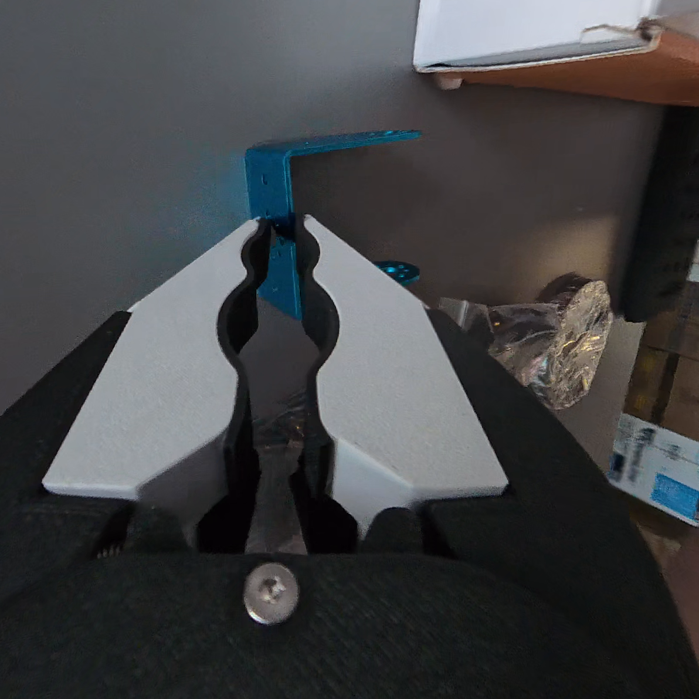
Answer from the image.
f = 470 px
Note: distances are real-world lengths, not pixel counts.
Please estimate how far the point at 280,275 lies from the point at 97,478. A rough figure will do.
0.10 m
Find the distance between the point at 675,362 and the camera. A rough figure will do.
2.41 m
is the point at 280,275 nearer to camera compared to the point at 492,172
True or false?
True
